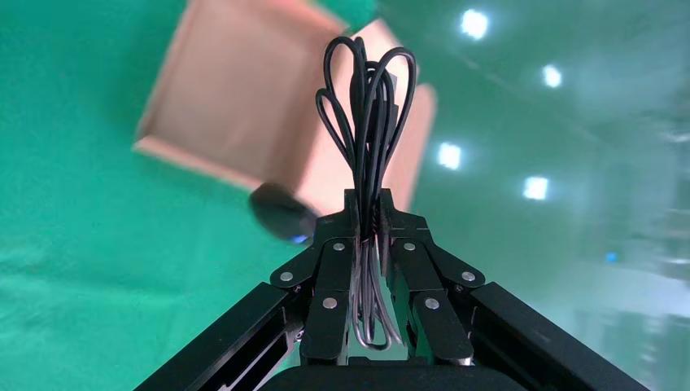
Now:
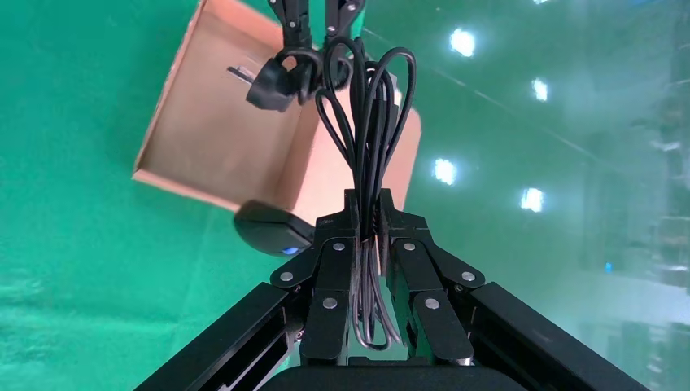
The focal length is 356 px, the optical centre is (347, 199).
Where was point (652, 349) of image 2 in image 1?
[648, 340]
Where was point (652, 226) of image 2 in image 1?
[655, 218]
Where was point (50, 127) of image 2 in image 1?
[51, 89]
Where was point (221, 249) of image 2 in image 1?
[226, 223]
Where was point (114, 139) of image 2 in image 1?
[117, 105]
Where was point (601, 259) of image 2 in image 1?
[602, 250]
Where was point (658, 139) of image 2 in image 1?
[669, 131]
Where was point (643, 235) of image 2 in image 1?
[644, 228]
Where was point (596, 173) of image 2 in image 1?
[603, 163]
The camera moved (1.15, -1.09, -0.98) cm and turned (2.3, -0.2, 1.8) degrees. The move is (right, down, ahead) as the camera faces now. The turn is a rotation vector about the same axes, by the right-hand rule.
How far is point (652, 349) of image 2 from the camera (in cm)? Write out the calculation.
In image 1: (648, 340)
Lens distortion: small
Corrected for the turn = (648, 340) rotated by (-2.3, 0.2, -1.8) degrees = (660, 347)
Parallax in x = 660 - 652 = 8 px, too small to triangulate
Depth: about 124.2 cm
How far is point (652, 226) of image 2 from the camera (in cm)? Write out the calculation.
In image 1: (655, 218)
Lens distortion: small
Corrected for the turn = (655, 218) rotated by (-2.3, 0.2, -1.8) degrees = (659, 223)
Parallax in x = 659 - 652 = 7 px, too small to triangulate
Depth: about 127.3 cm
